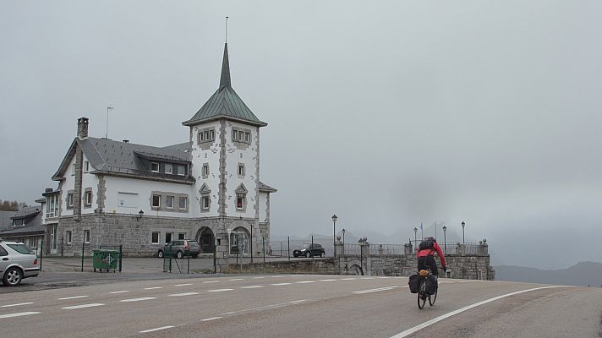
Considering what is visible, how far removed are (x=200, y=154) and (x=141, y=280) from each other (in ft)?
118

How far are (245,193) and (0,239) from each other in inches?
1400

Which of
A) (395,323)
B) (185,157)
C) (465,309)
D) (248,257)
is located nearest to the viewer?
(395,323)

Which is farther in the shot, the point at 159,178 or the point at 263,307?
the point at 159,178

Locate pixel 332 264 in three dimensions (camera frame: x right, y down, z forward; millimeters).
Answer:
(2574, 7721, 53000)

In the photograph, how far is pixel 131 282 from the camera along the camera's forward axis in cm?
2353

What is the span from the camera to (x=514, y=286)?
23.1m

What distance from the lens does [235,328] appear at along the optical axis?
10570mm

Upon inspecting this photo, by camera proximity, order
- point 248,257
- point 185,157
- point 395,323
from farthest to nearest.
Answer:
point 185,157 > point 248,257 > point 395,323

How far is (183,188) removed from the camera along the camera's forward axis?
59.6 metres

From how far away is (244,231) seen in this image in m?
59.2

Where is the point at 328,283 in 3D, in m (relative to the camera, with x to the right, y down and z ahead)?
(0.93, 3.86, 22.00)

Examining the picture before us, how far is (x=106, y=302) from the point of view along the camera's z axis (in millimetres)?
15078

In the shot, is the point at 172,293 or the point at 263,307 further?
the point at 172,293

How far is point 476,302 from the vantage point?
48.8 feet

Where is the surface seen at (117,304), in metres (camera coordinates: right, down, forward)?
(-4.13, 3.04, 14.65)

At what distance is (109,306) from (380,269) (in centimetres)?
4568

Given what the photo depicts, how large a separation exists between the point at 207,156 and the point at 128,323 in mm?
48604

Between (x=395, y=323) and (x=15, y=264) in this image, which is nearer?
(x=395, y=323)

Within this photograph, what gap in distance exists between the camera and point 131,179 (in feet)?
180

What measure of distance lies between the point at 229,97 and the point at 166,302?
46.7m

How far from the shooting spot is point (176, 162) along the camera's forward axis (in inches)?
2362

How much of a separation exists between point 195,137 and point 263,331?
52.0 meters
